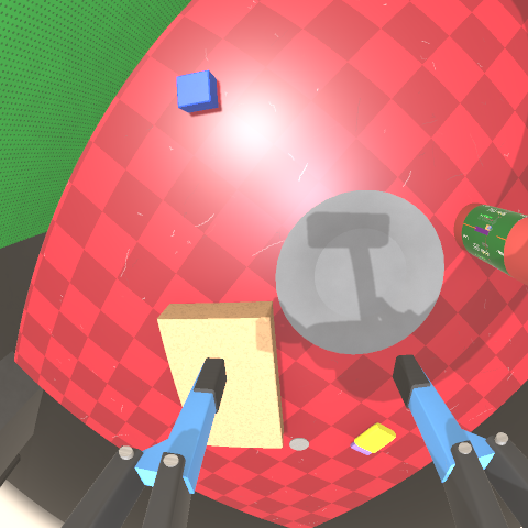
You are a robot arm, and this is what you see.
the block at x=197, y=91 offset from the jaw tips along pointing direction (centimetres) ... 12
Euclidean distance to the bottle from fingertips (centimetres) ... 16
lateral correction for the plate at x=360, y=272 ... right
